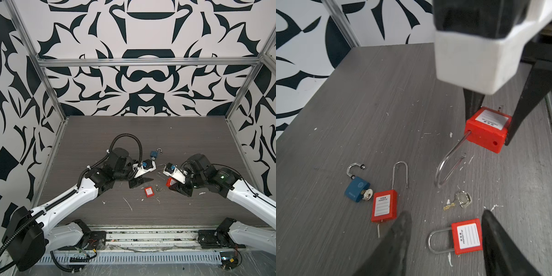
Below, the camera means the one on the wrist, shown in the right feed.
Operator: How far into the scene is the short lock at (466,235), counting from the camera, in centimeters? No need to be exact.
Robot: Approximately 23 centimeters.
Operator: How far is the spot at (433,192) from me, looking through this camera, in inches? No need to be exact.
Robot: Approximately 12 inches.
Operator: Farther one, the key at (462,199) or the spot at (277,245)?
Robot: The spot at (277,245).
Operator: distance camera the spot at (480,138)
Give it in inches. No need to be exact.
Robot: Approximately 5 inches.
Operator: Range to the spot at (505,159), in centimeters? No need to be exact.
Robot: Approximately 28 centimeters.
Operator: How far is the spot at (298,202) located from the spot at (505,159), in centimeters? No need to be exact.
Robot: Approximately 44 centimeters.
